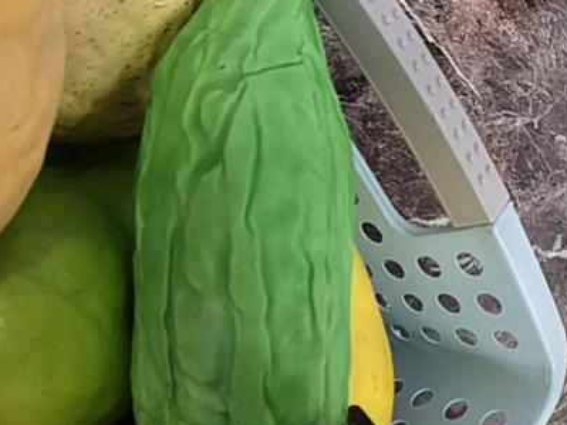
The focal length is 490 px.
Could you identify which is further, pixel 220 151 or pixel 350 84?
pixel 350 84

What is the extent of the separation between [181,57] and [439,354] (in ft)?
0.44

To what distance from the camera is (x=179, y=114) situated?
78mm

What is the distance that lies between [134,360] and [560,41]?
1.151ft

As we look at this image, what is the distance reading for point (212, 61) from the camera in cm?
7.8

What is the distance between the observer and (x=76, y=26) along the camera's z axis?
8.1 cm

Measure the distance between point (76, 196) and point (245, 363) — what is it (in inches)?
1.91

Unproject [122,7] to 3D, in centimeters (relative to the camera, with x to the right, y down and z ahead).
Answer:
(-3.0, -3.9, 8.4)

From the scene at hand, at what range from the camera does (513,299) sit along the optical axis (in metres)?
0.12

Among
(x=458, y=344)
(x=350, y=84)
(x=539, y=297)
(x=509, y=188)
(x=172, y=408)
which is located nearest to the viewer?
(x=172, y=408)

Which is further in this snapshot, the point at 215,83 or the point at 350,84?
the point at 350,84

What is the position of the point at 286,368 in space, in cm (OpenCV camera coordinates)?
(0.1, 2.4, 7.3)

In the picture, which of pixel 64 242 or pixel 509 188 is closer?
pixel 64 242

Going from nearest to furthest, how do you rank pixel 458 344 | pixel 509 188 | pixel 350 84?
pixel 458 344, pixel 350 84, pixel 509 188

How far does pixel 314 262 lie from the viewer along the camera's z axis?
7.7 cm

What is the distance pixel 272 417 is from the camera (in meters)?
0.07

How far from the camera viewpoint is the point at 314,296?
0.252 ft

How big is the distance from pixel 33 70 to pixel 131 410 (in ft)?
0.22

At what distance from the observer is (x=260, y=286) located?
0.07m

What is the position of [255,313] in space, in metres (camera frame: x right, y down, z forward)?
(-0.004, 0.015, 0.073)

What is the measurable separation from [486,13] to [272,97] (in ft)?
0.79

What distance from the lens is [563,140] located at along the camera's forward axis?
284 millimetres
